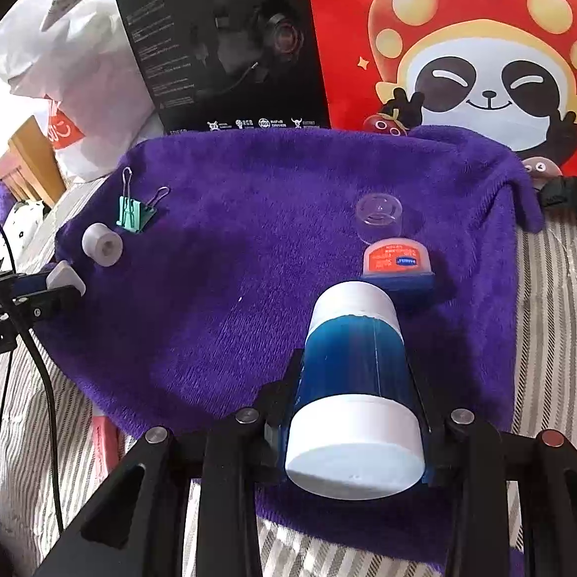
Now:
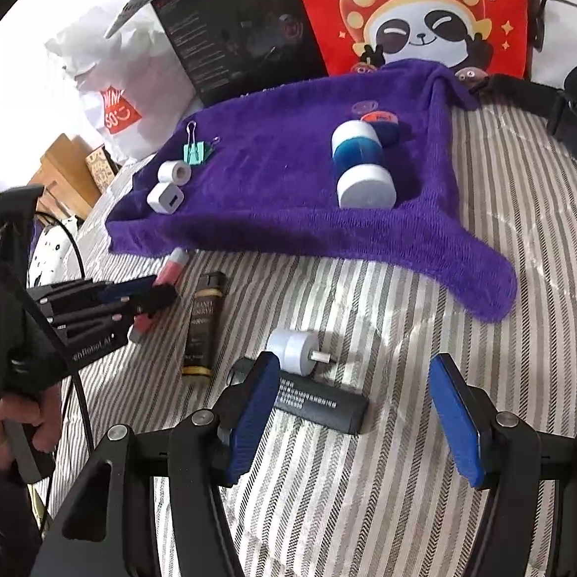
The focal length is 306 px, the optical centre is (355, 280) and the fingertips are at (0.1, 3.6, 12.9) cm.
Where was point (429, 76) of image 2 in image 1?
[492, 172]
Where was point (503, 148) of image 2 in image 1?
[571, 322]
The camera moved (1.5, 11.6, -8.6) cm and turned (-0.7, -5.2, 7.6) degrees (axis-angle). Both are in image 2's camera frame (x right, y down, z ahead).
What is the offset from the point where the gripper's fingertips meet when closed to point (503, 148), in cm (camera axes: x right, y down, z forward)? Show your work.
Match in image 1: (571, 322)
Lens distortion: too large to triangulate
Estimated depth ≈ 21.6 cm
Right of the camera ≈ 12.3 cm
Down from the camera ≈ -10.9 cm
From the fingertips = (right, down, depth) − fingertips = (12.3, -10.9, 21.6) − (0.1, 3.6, 12.9) = (12.2, -14.5, 8.7) cm
Between the fingers? no
